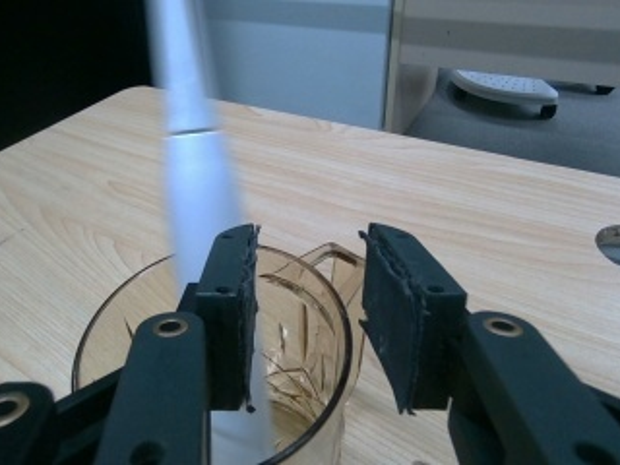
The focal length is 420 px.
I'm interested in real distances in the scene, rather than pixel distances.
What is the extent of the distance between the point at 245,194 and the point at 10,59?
1.175m

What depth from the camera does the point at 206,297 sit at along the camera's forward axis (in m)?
0.073

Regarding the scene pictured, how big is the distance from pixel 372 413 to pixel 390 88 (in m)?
1.319

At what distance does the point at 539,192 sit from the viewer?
330 millimetres

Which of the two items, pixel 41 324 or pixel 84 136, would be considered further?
pixel 84 136

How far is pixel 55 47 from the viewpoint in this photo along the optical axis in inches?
47.13

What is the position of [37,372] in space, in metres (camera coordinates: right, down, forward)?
(-0.149, 0.077, 0.218)

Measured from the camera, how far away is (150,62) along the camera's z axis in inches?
57.34

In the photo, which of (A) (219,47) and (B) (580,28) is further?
(A) (219,47)

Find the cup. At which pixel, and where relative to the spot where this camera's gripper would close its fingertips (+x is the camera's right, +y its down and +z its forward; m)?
[115, 336], offset (-0.061, 0.026, 0.015)

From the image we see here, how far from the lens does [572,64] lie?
1.149 meters

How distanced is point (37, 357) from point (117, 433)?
228mm

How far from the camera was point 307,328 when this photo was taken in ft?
0.512

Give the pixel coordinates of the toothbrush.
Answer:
(196, 175)

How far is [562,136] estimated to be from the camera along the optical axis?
62.80 inches

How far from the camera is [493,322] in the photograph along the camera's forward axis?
0.072 meters

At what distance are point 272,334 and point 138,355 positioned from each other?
0.113m

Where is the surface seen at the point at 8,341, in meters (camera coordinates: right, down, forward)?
(-0.178, 0.065, 0.234)

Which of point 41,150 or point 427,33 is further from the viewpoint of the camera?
point 427,33
